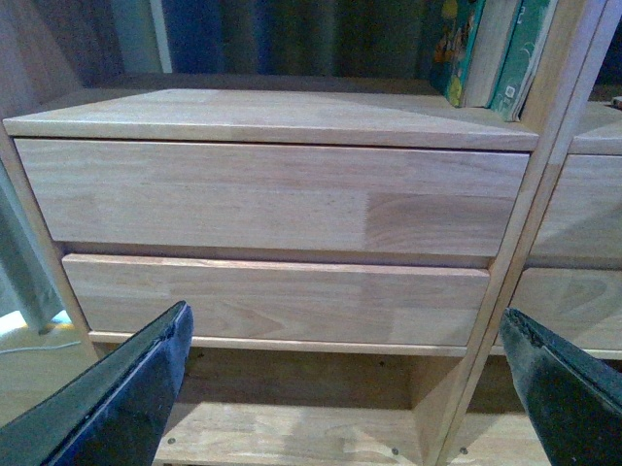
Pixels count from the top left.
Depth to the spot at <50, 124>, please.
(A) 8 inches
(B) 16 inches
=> B
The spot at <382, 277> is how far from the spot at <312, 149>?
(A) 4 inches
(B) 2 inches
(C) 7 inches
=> C
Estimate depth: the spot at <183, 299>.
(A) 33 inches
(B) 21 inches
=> B
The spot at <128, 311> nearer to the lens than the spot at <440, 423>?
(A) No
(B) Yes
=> B
